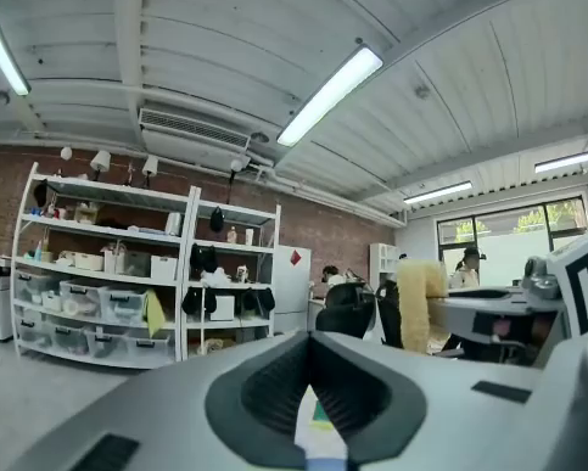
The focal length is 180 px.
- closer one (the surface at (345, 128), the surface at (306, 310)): The surface at (345, 128)
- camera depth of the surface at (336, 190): 11.9ft
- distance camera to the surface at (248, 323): 6.1ft
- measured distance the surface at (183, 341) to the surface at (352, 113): 9.4ft
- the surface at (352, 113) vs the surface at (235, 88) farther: The surface at (352, 113)
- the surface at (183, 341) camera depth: 4.9ft
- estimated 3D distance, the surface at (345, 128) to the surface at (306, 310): 7.6ft
